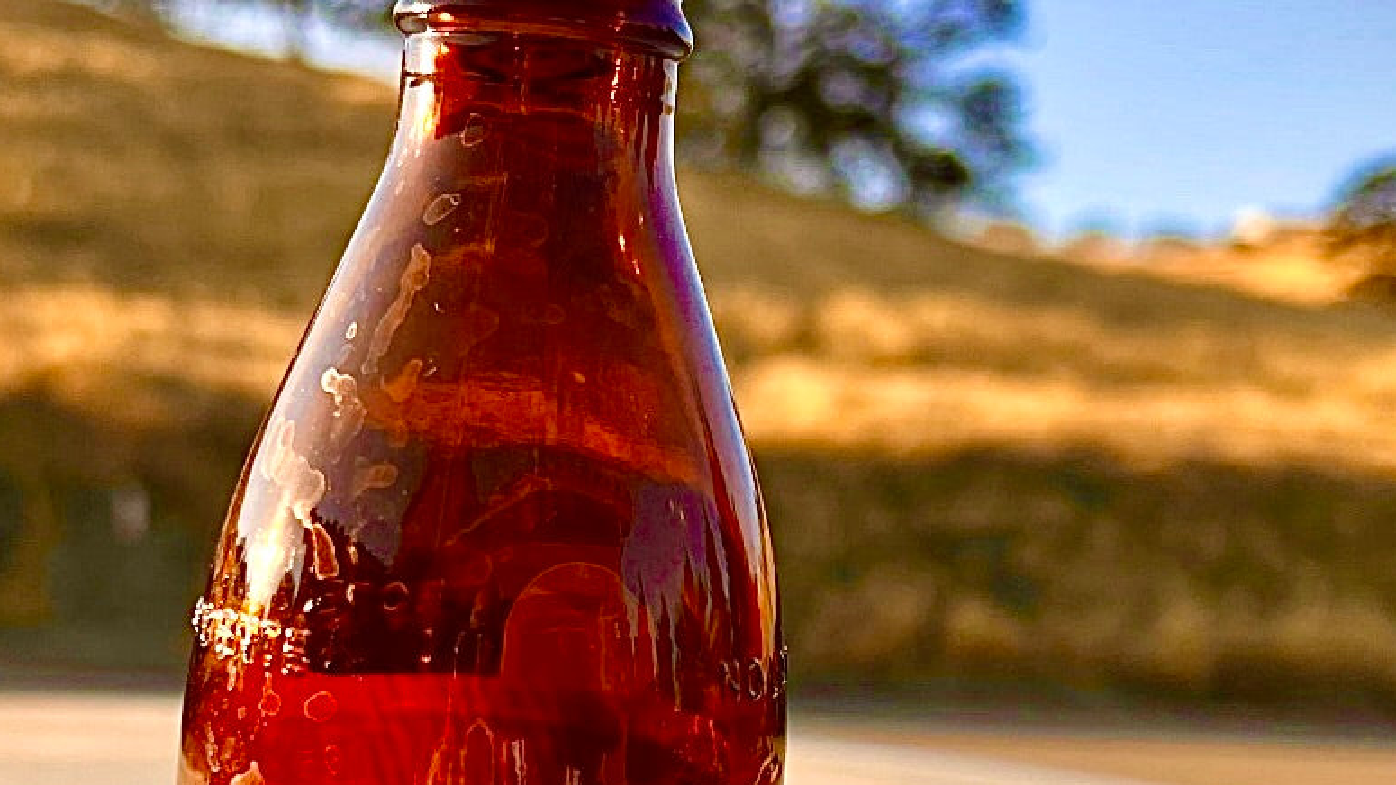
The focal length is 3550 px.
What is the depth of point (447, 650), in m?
0.37
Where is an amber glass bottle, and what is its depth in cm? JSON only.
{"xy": [476, 773], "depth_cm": 36.7}
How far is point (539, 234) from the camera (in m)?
0.37
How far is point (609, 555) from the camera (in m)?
0.37
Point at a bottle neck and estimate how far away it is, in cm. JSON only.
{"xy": [541, 105], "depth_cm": 37.4}
